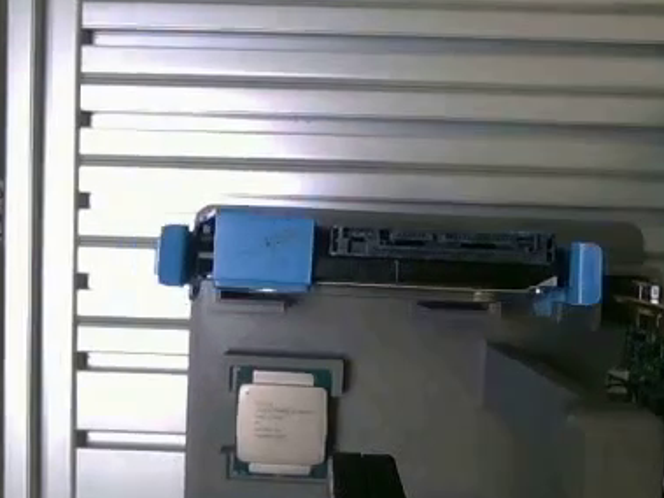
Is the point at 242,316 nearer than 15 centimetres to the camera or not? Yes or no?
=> no
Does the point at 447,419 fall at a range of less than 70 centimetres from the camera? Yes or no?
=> yes
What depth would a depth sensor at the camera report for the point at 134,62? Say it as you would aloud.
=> thirty-four centimetres
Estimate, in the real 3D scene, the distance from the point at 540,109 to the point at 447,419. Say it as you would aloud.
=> sixteen centimetres
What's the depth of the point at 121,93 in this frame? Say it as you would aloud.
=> thirty-four centimetres
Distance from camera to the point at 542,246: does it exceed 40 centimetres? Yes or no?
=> no
